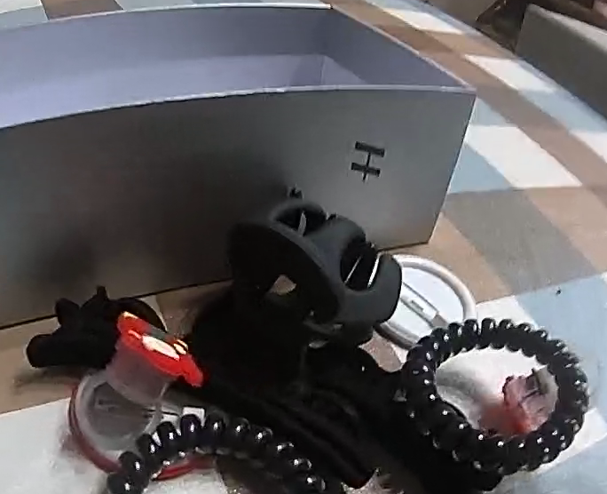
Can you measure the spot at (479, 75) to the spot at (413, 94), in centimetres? 28.9 cm
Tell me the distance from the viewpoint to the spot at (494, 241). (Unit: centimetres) 22.5 cm
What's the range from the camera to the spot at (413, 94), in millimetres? 162 mm
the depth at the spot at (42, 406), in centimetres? 12.6 cm
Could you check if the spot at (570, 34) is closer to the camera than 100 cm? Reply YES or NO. YES
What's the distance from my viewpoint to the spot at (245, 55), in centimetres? 23.3 cm
